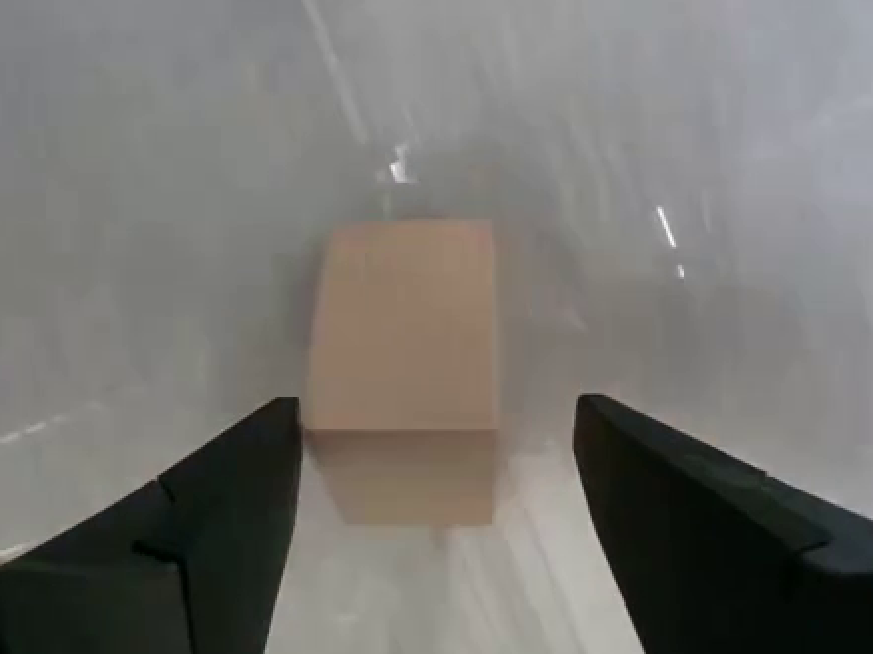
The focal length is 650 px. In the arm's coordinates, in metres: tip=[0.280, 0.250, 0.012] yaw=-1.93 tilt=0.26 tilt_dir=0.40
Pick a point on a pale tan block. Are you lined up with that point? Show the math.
Pale tan block: at (401, 335)
Spot straight below the gripper: (455, 427)
Gap right in the picture ≈ -0.009 m
Gap up in the picture ≈ 0.016 m
Picture right, in the arm's axes = (cos(yaw), sin(yaw)) = (cos(-1.93), sin(-1.93)) = (-0.352, -0.936)
Picture up, in the arm's axes = (-sin(yaw), cos(yaw)) = (0.936, -0.352)
Move = gap right × picture right + gap up × picture up = -0.009 × (-0.352, -0.936) + 0.016 × (0.936, -0.352) = (0.018, 0.003) m
Goal = tip + move = (0.280, 0.250) + (0.018, 0.003) = (0.298, 0.253) m
Length of the move = √(0.018² + 0.003²) = 0.018 m
Lined up (within 0.02 m)? 0.018 < 0.02, so yes
